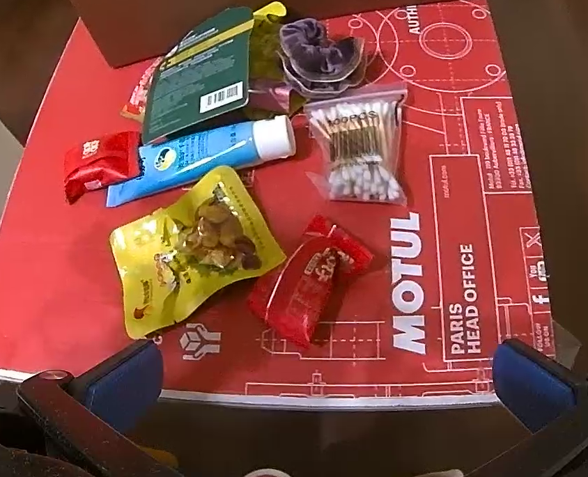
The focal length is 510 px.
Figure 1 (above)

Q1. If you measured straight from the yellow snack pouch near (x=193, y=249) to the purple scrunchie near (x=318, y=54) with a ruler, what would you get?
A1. About 15.7cm, straight-line.

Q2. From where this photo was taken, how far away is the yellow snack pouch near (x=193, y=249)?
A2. Looks like 31.5cm.

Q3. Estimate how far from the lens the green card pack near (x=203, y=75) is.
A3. 34.8cm from the camera.

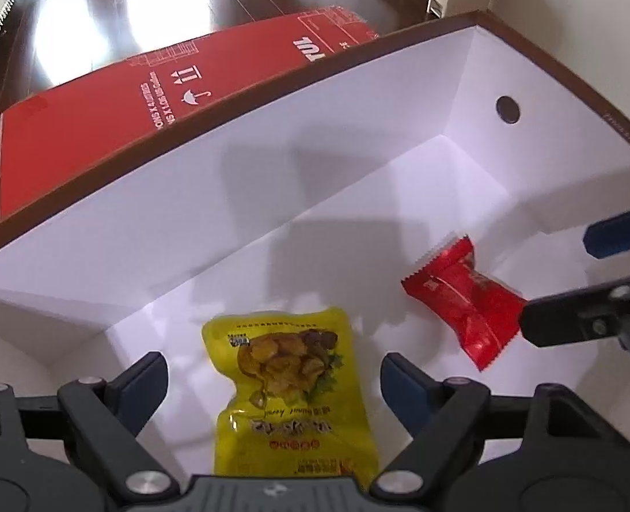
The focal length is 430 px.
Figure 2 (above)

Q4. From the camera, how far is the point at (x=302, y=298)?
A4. The depth is 24.6cm.

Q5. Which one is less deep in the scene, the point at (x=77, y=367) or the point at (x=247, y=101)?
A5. The point at (x=247, y=101) is closest.

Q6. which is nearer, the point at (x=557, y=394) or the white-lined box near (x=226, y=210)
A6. The closer one is the point at (x=557, y=394).

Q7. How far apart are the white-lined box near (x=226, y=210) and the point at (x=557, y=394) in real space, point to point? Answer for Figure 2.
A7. Estimated: 17.9cm.

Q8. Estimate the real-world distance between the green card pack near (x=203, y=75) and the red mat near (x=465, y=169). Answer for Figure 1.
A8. The distance is about 19.0cm.

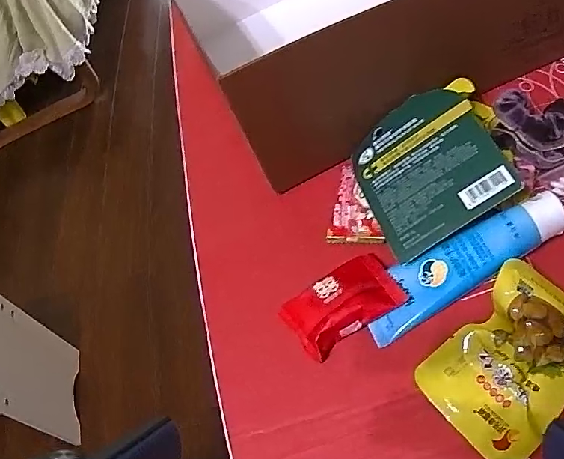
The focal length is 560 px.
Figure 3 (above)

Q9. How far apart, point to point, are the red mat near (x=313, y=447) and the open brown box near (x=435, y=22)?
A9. About 27.5cm, straight-line.

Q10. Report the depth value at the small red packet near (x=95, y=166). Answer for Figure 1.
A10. 35.8cm or so.

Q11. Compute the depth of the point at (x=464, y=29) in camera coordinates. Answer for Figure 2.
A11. Around 22.9cm.

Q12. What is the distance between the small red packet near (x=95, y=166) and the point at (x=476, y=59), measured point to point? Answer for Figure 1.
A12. The distance is about 29.7cm.

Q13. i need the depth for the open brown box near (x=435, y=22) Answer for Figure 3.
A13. It's about 33.7cm away.

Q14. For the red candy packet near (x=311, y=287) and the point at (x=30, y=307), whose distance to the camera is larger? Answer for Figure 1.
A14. The point at (x=30, y=307), I'd say.

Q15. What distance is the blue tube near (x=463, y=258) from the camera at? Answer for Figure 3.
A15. 31.8cm, roughly.

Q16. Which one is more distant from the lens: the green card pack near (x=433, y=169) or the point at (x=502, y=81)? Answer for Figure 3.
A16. The point at (x=502, y=81) is more distant.

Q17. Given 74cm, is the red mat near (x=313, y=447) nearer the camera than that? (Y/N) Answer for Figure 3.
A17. Y

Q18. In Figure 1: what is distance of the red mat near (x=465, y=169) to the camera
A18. Maybe 33.0cm.

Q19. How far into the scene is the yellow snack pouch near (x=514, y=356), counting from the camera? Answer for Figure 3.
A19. Roughly 27.4cm.

